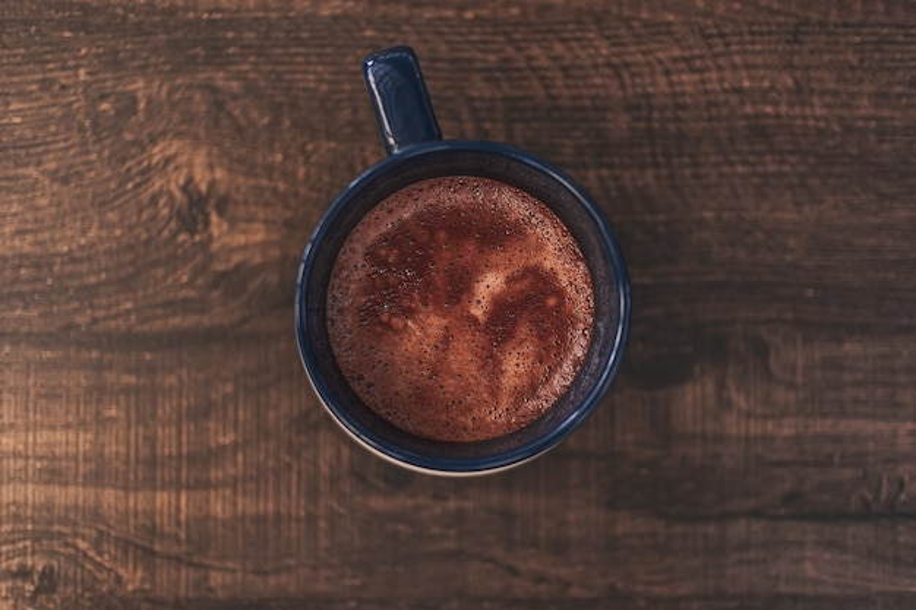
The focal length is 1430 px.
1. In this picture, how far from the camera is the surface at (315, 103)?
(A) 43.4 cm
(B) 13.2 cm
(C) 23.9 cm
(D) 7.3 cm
A
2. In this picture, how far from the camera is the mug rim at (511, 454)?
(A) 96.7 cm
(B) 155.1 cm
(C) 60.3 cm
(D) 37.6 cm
D
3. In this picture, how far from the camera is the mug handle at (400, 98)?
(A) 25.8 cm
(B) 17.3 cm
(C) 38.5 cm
C
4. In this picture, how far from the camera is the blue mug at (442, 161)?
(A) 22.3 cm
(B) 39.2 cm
B
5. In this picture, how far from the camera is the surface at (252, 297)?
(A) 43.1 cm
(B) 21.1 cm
A
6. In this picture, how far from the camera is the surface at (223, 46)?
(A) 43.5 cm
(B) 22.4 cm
A
